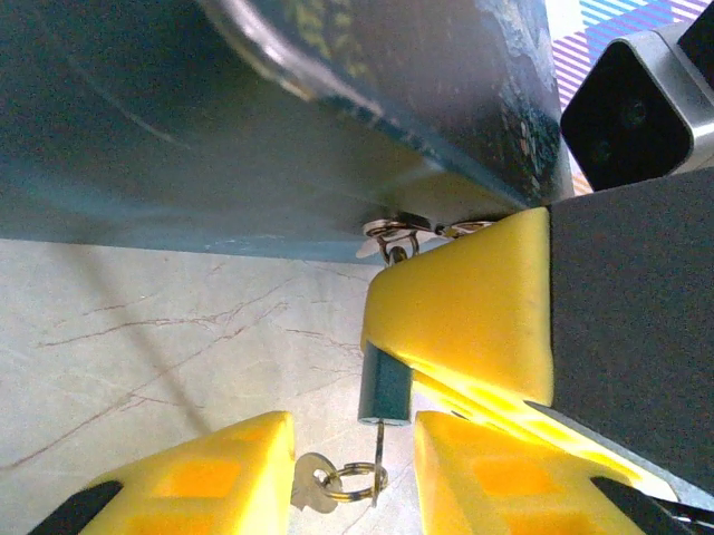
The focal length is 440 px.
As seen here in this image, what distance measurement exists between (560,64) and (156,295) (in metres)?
0.631

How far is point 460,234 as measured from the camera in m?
0.097

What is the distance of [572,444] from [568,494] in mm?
20

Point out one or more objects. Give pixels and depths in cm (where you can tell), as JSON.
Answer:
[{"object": "padlock", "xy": [385, 386], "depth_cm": 9.3}, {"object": "thin grey key", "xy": [379, 444]}, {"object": "dark-blue painted tin", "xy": [279, 123]}, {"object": "split ring", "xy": [358, 482]}]

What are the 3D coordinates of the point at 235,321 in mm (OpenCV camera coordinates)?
(-31, 14, 117)

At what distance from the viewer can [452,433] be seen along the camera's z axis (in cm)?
7.9

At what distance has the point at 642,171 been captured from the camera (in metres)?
0.132

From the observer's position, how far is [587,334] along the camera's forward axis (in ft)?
0.220

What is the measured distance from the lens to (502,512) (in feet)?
0.190

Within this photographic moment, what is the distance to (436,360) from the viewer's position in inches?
3.32

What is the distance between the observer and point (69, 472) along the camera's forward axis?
0.080 meters

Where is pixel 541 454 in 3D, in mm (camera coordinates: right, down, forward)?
(31, 30, 70)

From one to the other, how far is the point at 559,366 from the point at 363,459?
0.105 m

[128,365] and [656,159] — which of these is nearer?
[128,365]

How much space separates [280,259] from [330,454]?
6.5 centimetres

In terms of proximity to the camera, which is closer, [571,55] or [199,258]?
[199,258]

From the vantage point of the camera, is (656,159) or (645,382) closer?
(645,382)

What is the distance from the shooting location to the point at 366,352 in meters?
0.098
